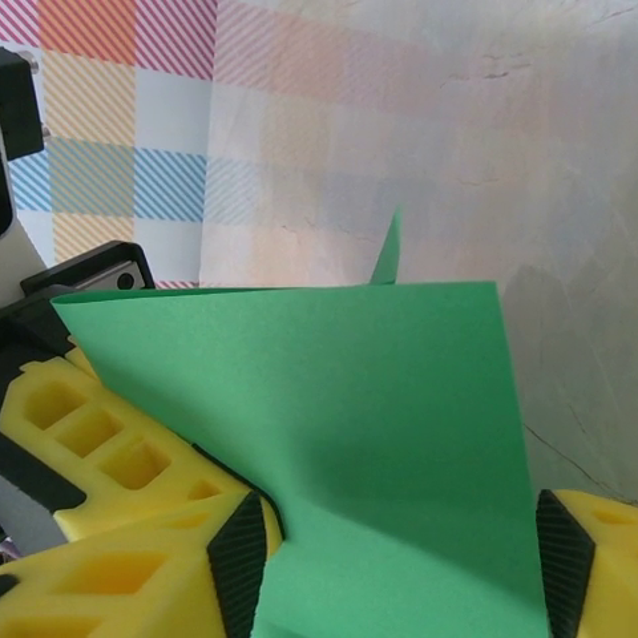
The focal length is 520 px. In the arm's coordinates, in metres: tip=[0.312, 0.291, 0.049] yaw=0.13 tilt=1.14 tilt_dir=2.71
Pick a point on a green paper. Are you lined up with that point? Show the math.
Green paper: at (360, 402)
Spot straight below the gripper: (399, 517)
Offset right in the picture ≈ 0.010 m, after correcting for the viewing angle (in raw pixels, the point is left of the landing spot)
Offset up in the picture ≈ 0.023 m
Picture right, in the arm's axes = (cos(yaw), sin(yaw)) = (cos(0.13), sin(0.13)) = (0.992, 0.130)
Picture up, in the arm's axes = (-sin(yaw), cos(yaw)) = (-0.130, 0.992)
Move = offset right × picture right + offset up × picture up = 0.010 × (0.992, 0.130) + 0.023 × (-0.130, 0.992) = (0.007, 0.024) m
Target = tip + move = (0.312, 0.291) + (0.007, 0.024) = (0.319, 0.315) m
Distance to move = √(0.007² + 0.024²) = 0.025 m
Lined up (within 0.02 m)? 0.025 ≥ 0.02, so no
